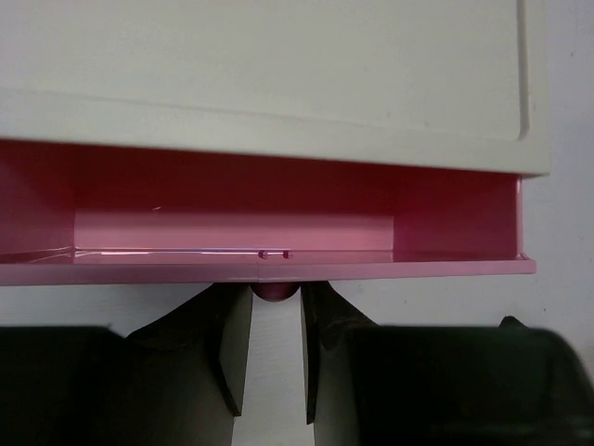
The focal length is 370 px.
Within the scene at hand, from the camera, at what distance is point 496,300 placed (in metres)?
0.314

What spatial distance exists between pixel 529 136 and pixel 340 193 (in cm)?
8.0

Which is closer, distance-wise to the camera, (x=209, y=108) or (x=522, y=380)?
(x=522, y=380)

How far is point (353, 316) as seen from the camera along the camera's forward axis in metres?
0.087

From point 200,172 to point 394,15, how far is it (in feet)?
0.301

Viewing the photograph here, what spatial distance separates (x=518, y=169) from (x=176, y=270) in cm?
10.2

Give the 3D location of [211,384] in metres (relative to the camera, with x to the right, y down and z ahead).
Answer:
(-0.016, 0.032, 0.074)

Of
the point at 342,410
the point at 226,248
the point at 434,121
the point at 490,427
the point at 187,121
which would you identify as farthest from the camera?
the point at 226,248

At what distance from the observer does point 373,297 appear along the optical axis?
275 mm

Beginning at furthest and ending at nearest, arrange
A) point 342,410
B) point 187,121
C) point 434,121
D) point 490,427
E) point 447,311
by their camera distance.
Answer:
point 447,311 > point 434,121 > point 187,121 > point 342,410 > point 490,427

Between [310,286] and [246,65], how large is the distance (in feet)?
0.208

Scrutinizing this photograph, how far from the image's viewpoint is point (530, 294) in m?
0.327

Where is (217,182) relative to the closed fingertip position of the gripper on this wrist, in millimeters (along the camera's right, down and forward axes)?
(-25, -35, 5)

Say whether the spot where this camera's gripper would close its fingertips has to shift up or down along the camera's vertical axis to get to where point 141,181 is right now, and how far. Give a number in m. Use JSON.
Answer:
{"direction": "up", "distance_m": 0.035}

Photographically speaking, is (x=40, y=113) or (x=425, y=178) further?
(x=425, y=178)

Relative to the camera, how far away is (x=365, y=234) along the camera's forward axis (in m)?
0.179

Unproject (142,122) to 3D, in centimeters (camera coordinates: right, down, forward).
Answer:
(-3.1, -2.2, 7.7)

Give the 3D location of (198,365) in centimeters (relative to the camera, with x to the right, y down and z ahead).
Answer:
(-1.6, 2.4, 6.3)

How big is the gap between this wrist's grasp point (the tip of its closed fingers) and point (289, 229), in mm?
23

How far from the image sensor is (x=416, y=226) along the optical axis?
6.59 inches

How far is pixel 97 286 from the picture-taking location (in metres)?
0.216

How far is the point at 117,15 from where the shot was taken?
3.02 inches

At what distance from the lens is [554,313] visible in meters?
0.336

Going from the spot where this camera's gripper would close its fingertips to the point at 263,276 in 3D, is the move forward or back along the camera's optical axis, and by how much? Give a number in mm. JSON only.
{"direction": "back", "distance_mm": 58}

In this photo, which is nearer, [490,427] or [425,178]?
[490,427]

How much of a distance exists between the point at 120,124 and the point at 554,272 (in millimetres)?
392

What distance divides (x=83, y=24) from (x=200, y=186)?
8.2 cm
